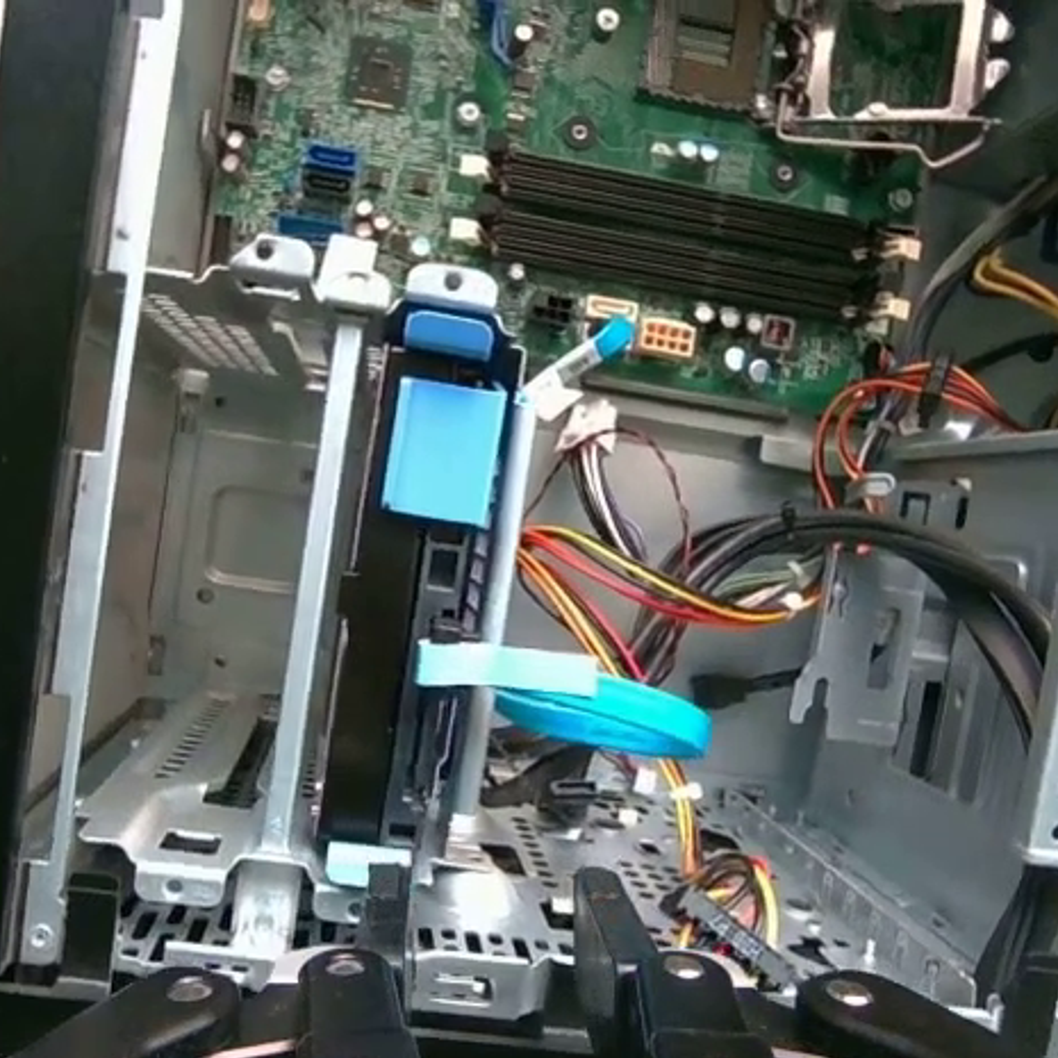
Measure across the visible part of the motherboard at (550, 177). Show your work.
Real size ≈ 24.5 cm
Edge pixels: (218, 138), (909, 221)
Size in pixels = √((909 - 218)² + (221 - 138)²) = 696 px
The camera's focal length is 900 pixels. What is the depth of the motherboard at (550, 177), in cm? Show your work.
Depth = focal length × real size / size in pixels = 900 × 24.5 / 696 = 31.7 cm
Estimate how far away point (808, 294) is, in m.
0.32
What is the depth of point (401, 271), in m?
0.31
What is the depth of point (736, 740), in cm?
34.6
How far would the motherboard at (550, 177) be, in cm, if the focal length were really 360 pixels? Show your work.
Depth = focal length × real size / size in pixels = 360 × 24.5 / 696 = 12.7 cm
